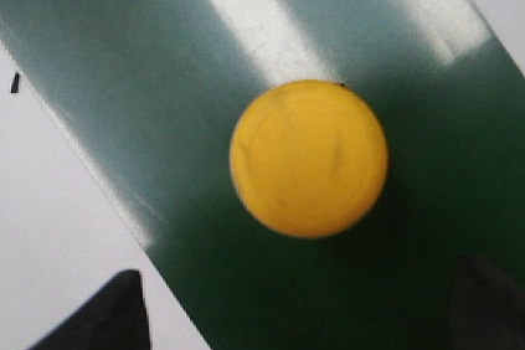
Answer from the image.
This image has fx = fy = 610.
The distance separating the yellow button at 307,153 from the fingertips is 0.03 m.
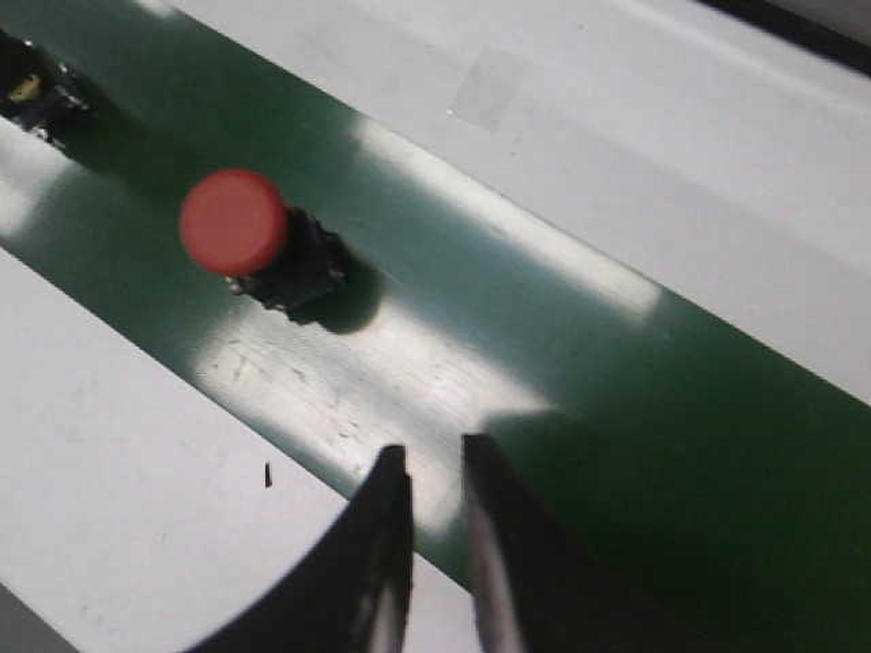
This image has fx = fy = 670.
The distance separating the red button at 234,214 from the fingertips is 0.14 m.
